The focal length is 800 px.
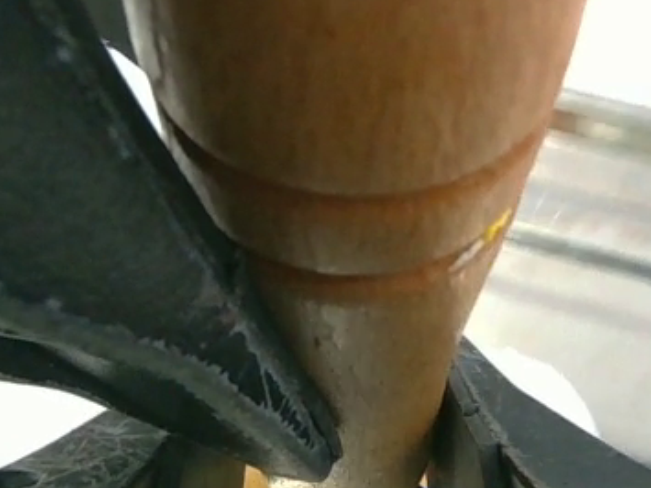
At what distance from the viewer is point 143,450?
83 mm

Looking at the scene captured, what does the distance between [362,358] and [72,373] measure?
0.029 metres

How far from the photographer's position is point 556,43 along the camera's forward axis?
2.13 inches

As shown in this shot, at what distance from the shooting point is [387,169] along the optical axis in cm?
5.6

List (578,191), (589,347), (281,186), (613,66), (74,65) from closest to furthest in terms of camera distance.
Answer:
1. (74,65)
2. (281,186)
3. (589,347)
4. (578,191)
5. (613,66)

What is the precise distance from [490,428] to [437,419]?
0.072 ft

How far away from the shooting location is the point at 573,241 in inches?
11.13

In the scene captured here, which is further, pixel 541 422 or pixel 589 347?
pixel 589 347

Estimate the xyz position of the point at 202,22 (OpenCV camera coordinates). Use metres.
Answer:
(-0.008, -0.014, 0.049)

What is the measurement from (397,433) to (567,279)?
0.192 m

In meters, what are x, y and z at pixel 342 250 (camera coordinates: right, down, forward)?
(0.001, 0.000, 0.064)

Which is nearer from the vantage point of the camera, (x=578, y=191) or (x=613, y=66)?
(x=578, y=191)

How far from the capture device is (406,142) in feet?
0.176

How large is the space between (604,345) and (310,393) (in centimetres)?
20.5

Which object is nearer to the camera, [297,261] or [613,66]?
[297,261]

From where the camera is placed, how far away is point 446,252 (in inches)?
2.66

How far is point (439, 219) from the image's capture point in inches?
2.47

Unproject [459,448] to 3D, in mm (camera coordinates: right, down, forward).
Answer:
(16, 24, 95)

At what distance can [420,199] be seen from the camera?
60 mm

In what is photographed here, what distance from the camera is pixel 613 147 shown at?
0.983 ft

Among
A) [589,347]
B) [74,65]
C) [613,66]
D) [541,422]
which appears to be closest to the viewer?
[74,65]

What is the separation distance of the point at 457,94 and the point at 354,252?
0.057 ft

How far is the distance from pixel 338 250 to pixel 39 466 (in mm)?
38
